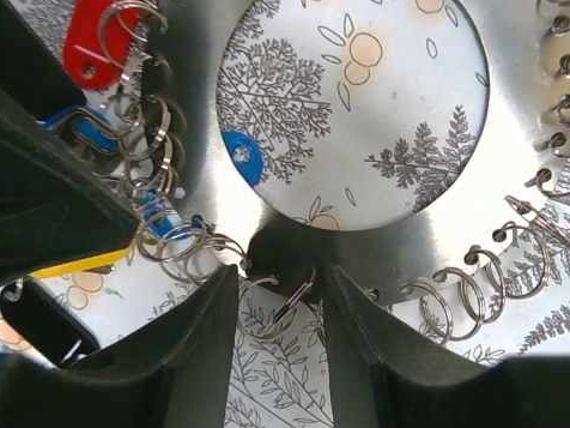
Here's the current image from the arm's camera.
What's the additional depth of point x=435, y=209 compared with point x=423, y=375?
8.8 cm

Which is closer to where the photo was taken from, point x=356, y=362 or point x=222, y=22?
Point x=356, y=362

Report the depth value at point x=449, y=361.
7.5 cm

